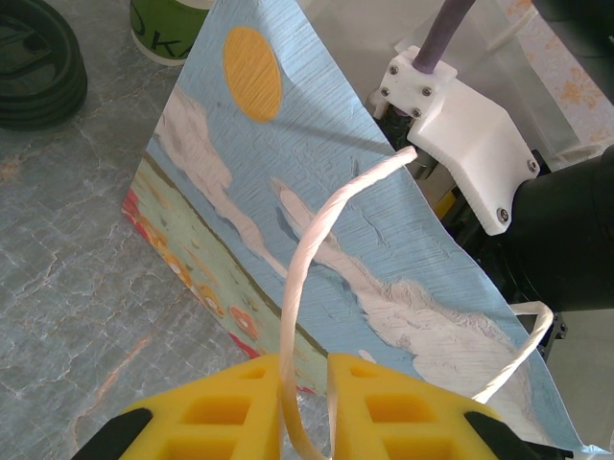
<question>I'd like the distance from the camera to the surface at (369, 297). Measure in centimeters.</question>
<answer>Roughly 17cm</answer>
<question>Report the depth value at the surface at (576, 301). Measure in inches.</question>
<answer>Roughly 6in</answer>
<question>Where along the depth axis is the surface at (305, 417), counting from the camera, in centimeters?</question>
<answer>Roughly 36cm</answer>
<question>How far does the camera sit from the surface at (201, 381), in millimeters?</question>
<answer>Roughly 74mm</answer>
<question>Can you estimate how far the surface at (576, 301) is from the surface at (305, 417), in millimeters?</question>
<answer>Roughly 287mm</answer>
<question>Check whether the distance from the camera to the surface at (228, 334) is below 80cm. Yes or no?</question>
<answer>Yes</answer>
